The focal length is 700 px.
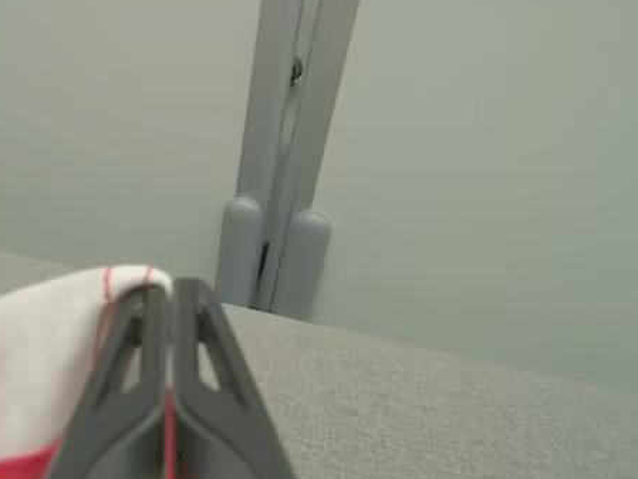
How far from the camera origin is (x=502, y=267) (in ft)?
2.369

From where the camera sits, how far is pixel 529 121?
0.645m

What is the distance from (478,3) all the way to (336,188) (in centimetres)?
19.8

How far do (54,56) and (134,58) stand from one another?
0.080 metres

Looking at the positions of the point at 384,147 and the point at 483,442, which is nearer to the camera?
the point at 483,442

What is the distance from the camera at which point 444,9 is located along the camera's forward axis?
1.975 ft

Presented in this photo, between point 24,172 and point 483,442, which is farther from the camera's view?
point 24,172

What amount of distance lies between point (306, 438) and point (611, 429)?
14.8cm

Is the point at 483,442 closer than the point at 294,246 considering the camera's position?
Yes

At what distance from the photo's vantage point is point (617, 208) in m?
0.680

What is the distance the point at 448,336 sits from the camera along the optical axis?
763 millimetres

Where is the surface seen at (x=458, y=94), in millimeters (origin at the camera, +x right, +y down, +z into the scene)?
(113, -121, 638)

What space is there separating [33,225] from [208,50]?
11.48 inches

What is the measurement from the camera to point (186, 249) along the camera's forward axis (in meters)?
0.745

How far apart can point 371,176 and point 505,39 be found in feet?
0.520

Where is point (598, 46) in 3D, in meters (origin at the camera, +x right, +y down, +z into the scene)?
(0.210, -0.149, 0.609)

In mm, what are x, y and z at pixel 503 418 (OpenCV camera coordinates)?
(80, 81, 343)

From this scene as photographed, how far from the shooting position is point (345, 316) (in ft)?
2.512

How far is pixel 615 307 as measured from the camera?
0.732 m

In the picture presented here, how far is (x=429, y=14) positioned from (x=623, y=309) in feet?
1.099

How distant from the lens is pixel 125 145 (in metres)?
0.683
